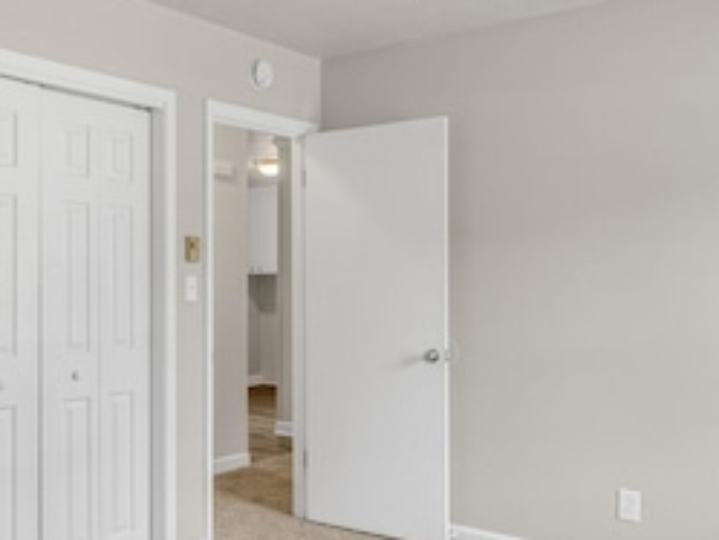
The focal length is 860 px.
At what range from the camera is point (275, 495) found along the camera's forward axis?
5176 mm

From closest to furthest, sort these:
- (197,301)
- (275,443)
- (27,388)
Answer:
1. (27,388)
2. (197,301)
3. (275,443)

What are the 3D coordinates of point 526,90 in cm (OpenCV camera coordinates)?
(74, -83, 425)

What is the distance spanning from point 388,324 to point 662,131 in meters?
1.49

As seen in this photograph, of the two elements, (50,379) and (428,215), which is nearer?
(50,379)

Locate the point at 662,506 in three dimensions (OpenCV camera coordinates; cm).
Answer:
(123, 100, 394)

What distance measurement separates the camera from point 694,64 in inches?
153

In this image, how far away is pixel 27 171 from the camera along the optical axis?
3.19 metres

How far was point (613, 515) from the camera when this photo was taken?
4.04 meters

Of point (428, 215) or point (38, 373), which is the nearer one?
point (38, 373)

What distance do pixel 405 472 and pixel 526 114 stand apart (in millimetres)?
1822

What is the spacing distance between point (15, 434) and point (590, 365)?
2.52m

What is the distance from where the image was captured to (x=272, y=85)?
4.42 metres

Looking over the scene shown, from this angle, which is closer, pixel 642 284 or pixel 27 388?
pixel 27 388

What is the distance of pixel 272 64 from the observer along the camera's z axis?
4.42 meters

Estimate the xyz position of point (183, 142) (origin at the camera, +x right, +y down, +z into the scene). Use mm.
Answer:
(-820, -580, 3846)

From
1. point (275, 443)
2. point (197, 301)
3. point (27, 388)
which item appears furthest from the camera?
point (275, 443)

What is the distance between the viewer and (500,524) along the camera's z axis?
14.1 ft

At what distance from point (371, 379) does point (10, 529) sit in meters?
1.98

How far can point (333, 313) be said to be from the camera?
4581mm

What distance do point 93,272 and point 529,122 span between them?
215 cm

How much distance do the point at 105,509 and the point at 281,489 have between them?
6.22 feet

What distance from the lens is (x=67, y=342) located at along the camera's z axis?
3375 mm
